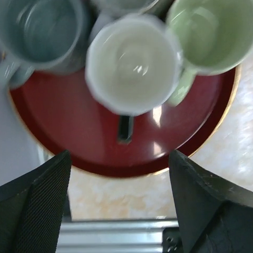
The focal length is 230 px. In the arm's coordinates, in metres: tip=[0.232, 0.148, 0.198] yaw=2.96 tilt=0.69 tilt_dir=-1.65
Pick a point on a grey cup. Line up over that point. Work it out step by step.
Grey cup: pixel (35, 29)
Going straight down, the gripper lands at: (126, 130)
Offset right in the picture ~ -0.127 m
Offset up in the picture ~ 0.117 m
Picture right, in the arm's axes = (cos(yaw), sin(yaw)) = (cos(2.96), sin(2.96)) = (-0.984, 0.181)
Picture up, in the arm's axes = (-sin(yaw), cos(yaw)) = (-0.181, -0.984)
Move = offset right * picture right + offset up * picture up = -0.127 * (-0.984, 0.181) + 0.117 * (-0.181, -0.984) = (0.104, -0.138) m
New position = tip + move = (0.232, 0.148) + (0.104, -0.138) = (0.336, 0.010) m
Length of the move = sqrt(0.104**2 + (-0.138)**2) = 0.173 m
Lined up before moving (within 0.02 m)? 0.173 >= 0.02, so no
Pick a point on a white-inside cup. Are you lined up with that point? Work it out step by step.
White-inside cup: pixel (132, 63)
Going straight down, the gripper lands at: (126, 130)
Offset right in the picture ~ 0.004 m
Offset up in the picture ~ 0.066 m
Picture right, in the arm's axes = (cos(yaw), sin(yaw)) = (cos(2.96), sin(2.96)) = (-0.984, 0.181)
Picture up, in the arm's axes = (-sin(yaw), cos(yaw)) = (-0.181, -0.984)
Move = offset right * picture right + offset up * picture up = 0.004 * (-0.984, 0.181) + 0.066 * (-0.181, -0.984) = (-0.016, -0.064) m
New position = tip + move = (0.232, 0.148) + (-0.016, -0.064) = (0.216, 0.084) m
Length of the move = sqrt((-0.016)**2 + (-0.064)**2) = 0.066 m
Lined up (within 0.02 m)? 0.066 >= 0.02, so no
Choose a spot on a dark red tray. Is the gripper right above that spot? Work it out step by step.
Dark red tray: pixel (92, 140)
Going straight down, the gripper lands at: (126, 130)
Offset right in the picture ~ -0.055 m
Offset up in the picture ~ -0.036 m
Picture right, in the arm's axes = (cos(yaw), sin(yaw)) = (cos(2.96), sin(2.96)) = (-0.984, 0.181)
Picture up, in the arm's axes = (-sin(yaw), cos(yaw)) = (-0.181, -0.984)
Move = offset right * picture right + offset up * picture up = -0.055 * (-0.984, 0.181) + (-0.036) * (-0.181, -0.984) = (0.061, 0.025) m
New position = tip + move = (0.232, 0.148) + (0.061, 0.025) = (0.293, 0.173) m
Length of the move = sqrt(0.061**2 + 0.025**2) = 0.066 m
Lined up (within 0.02 m)? 0.066 >= 0.02, so no
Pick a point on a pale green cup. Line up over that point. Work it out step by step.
Pale green cup: pixel (211, 29)
Going straight down, the gripper lands at: (126, 130)
Offset right in the picture ~ 0.100 m
Offset up in the picture ~ 0.116 m
Picture right, in the arm's axes = (cos(yaw), sin(yaw)) = (cos(2.96), sin(2.96)) = (-0.984, 0.181)
Picture up, in the arm's axes = (-sin(yaw), cos(yaw)) = (-0.181, -0.984)
Move = offset right * picture right + offset up * picture up = 0.100 * (-0.984, 0.181) + 0.116 * (-0.181, -0.984) = (-0.119, -0.096) m
New position = tip + move = (0.232, 0.148) + (-0.119, -0.096) = (0.113, 0.052) m
Length of the move = sqrt((-0.119)**2 + (-0.096)**2) = 0.153 m
Lined up before moving (within 0.02 m)? 0.153 >= 0.02, so no
